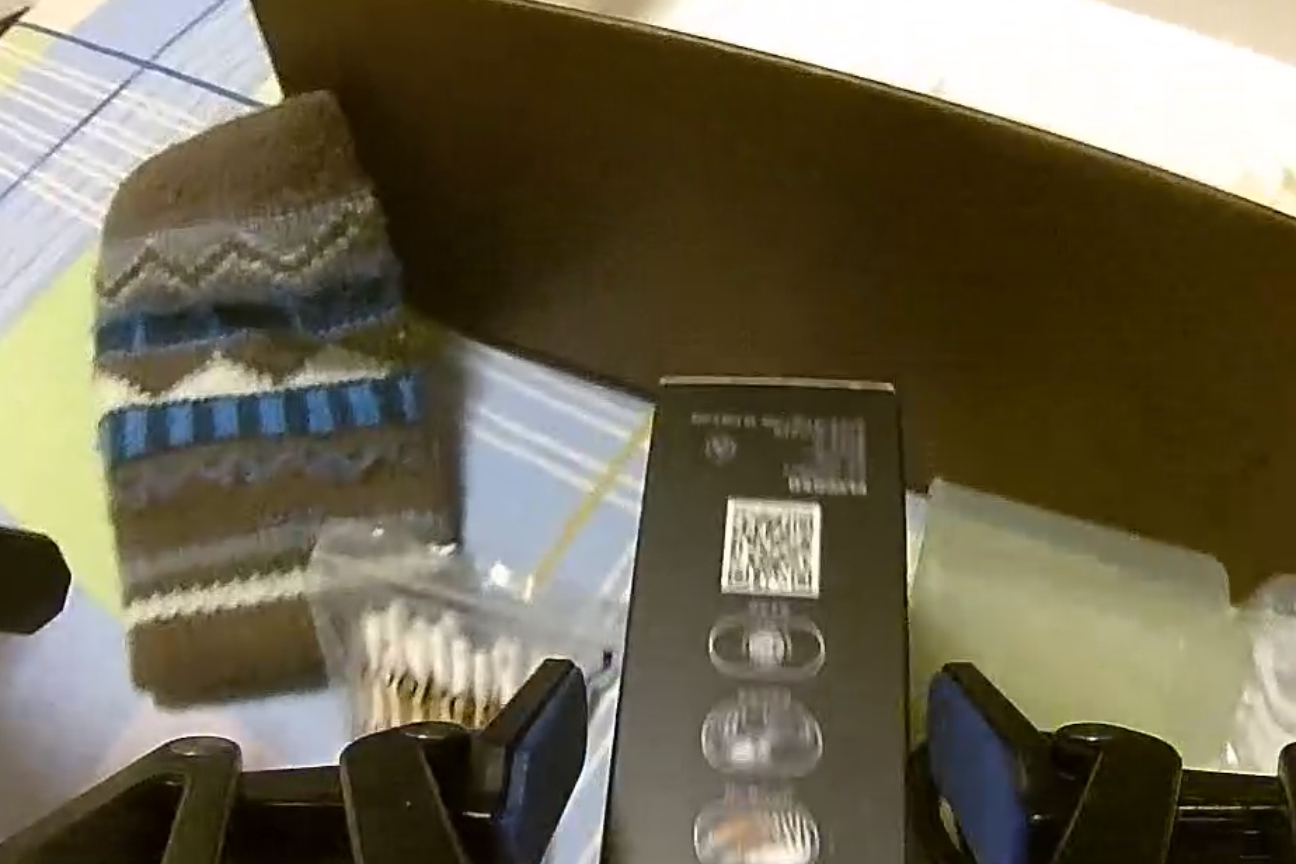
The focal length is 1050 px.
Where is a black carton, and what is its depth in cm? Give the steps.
Position in the image: (760, 685)
Edges: (621, 673), (906, 679)
Size in pixels = sqrt((906 - 621)^2 + (679 - 673)^2) = 285 px
Physical size: about 3.5 cm
Distance from the camera = focal length * physical size / size in pixels = 1050 * 3.5 / 285 = 12.9 cm
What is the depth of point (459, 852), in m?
0.07
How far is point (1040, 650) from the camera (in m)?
0.21
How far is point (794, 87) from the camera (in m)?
0.17
